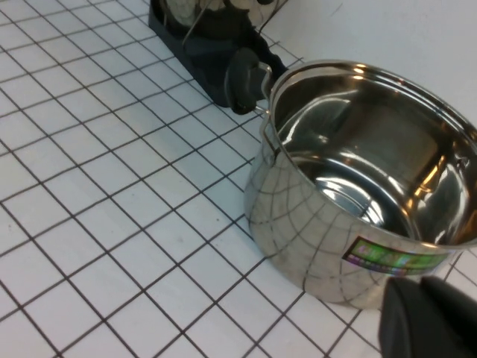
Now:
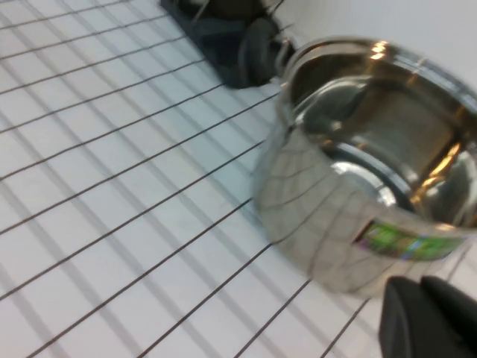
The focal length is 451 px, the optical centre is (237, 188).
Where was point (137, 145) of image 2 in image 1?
[131, 165]
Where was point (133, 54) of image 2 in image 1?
[126, 75]
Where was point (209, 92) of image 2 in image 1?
[200, 111]
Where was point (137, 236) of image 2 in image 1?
[134, 255]
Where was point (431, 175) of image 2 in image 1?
[420, 187]
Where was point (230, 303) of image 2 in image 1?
[226, 318]
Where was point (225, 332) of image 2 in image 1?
[222, 346]
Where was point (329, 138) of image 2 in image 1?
[316, 154]
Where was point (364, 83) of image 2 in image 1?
[349, 100]
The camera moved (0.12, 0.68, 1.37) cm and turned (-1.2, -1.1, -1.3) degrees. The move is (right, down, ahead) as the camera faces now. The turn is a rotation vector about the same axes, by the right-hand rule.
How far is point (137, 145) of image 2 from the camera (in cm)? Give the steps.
Match in image 1: (131, 165)
Lens distortion: small
Corrected for the turn = (131, 165) rotated by (1.2, 1.1, 1.3) degrees = (141, 153)
Shift in y = 153 - 145 = 8 px, too small to triangulate
Estimated depth ≈ 45.6 cm
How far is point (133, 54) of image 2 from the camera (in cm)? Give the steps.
Match in image 1: (126, 75)
Lens distortion: small
Corrected for the turn = (126, 75) rotated by (1.2, 1.1, 1.3) degrees = (137, 63)
Shift in y = 63 - 54 = 9 px, too small to triangulate
Estimated depth ≈ 54.0 cm
